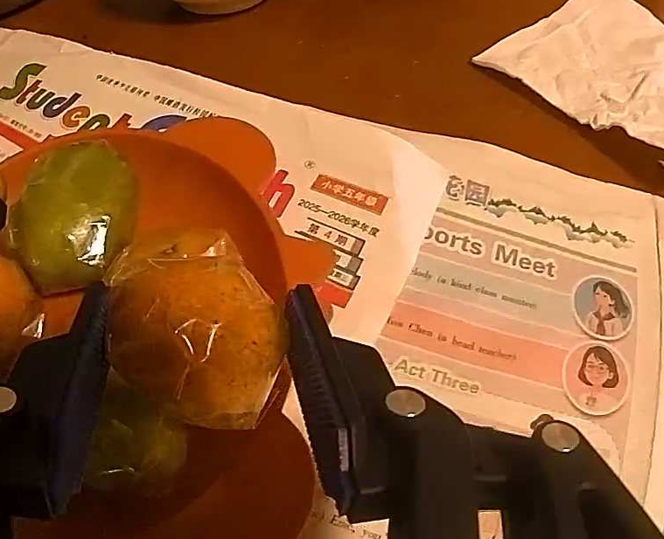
- what depth is the crumpled napkin at (633, 77) at
In millimetres, please.
- ~257 millimetres
- Camera-to-point (125, 323) range in millimetres?
- ~106 millimetres
- Am I right that point (276, 86) is closer to the camera than point (533, 313), or not?
- no
- Can you estimate how far point (449, 532) is from the crumpled napkin at (633, 77) in millimetres?
- ~285 millimetres
